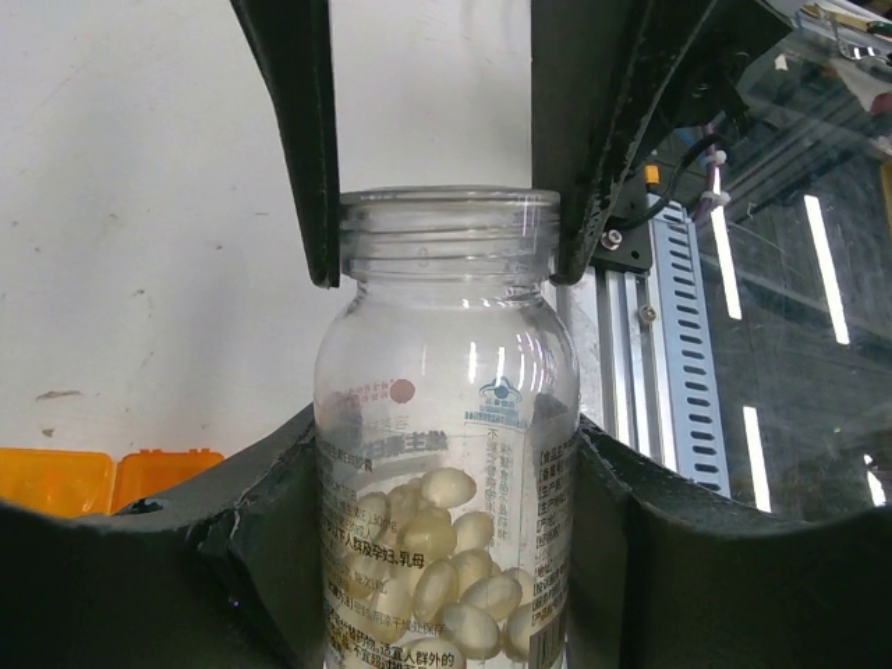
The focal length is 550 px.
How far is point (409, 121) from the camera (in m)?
0.35
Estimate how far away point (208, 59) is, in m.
0.31
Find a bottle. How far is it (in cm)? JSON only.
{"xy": [448, 390], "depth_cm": 8.8}
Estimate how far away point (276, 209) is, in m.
0.29
